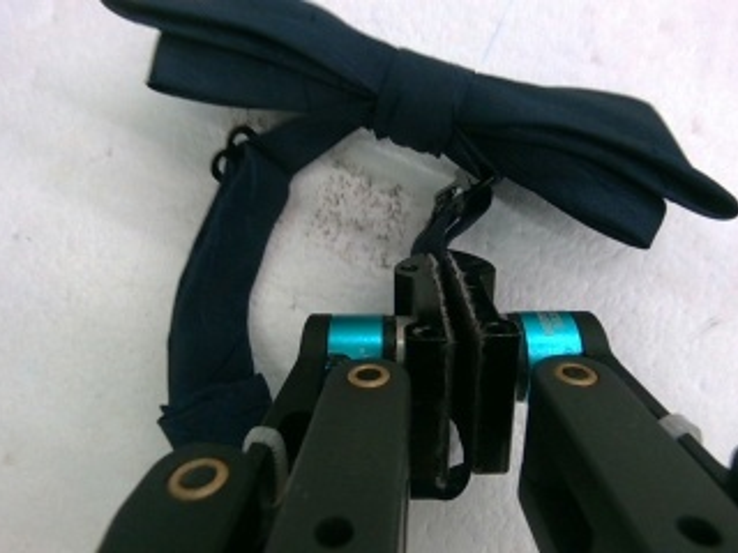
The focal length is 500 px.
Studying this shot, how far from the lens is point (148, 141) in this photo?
12.6cm

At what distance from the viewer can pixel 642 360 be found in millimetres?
118

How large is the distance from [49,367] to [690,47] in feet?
0.603

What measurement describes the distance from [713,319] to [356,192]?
9.4cm

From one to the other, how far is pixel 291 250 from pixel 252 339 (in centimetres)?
2.3

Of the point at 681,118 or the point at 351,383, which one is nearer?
the point at 351,383

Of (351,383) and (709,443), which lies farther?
(709,443)

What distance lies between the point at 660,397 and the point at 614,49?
0.093 meters

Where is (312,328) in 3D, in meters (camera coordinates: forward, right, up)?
(0.088, -0.010, -0.009)

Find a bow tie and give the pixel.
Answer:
[418, 93]

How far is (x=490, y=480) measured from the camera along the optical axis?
0.109 meters

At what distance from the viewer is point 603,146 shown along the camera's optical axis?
10.4cm

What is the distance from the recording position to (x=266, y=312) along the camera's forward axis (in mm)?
119

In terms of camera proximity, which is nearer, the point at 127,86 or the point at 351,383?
the point at 351,383

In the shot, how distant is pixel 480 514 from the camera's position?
0.360 ft

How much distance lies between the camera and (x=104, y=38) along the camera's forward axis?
132 mm

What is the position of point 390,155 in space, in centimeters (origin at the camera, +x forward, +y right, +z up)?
(12.8, 0.6, 3.1)

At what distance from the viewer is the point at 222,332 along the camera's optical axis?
0.115 metres
